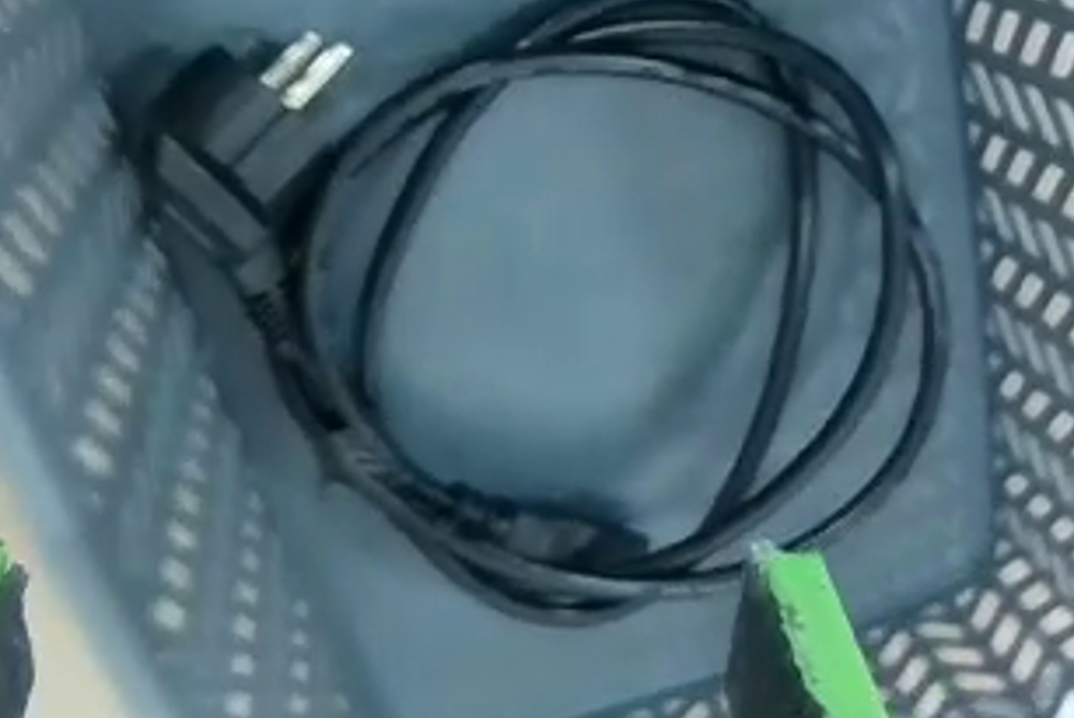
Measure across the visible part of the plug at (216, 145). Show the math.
Real size ≈ 3.4 cm
Endpoints: (148, 123), (301, 173)
Apparent size = sqrt((301 - 148)^2 + (173 - 123)^2) = 161 px
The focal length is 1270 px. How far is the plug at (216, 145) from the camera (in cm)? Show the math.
Distance = focal length * real size / apparent size = 1270 * 3.4 / 161 = 26.8 cm
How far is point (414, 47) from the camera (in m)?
0.29
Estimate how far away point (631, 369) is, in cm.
32.6
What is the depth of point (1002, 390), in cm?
33.6
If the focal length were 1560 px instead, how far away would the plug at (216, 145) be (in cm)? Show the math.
Distance = focal length * real size / apparent size = 1560 * 3.4 / 161 = 32.9 cm
